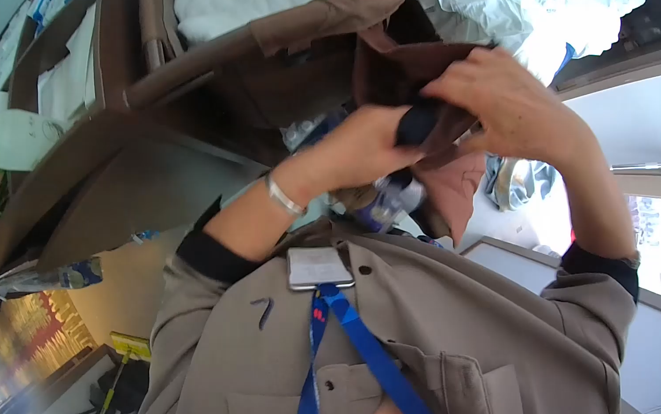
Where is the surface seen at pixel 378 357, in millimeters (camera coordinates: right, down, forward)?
(31, 95, 152)

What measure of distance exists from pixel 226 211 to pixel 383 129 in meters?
0.173

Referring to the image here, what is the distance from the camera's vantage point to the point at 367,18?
19.7 cm

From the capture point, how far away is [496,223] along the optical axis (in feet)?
4.351

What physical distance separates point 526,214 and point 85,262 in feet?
7.198

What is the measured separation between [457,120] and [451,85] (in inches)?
1.24

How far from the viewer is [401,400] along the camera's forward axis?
5.05 inches

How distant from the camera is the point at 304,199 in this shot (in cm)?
25.0

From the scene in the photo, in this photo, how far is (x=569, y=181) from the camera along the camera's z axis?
0.514 ft

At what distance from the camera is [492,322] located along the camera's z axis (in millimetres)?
166

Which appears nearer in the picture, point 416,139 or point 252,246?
point 416,139

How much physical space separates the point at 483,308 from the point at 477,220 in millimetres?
1330

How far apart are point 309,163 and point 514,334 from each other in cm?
22.4

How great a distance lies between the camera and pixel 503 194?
48.16 inches

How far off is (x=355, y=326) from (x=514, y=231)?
1.559 metres

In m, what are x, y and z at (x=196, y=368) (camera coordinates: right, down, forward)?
(-0.095, 0.113, 0.150)

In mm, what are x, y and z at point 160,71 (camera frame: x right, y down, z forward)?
(-145, -118, 178)

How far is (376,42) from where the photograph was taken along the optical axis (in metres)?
0.227

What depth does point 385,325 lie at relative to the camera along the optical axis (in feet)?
0.617
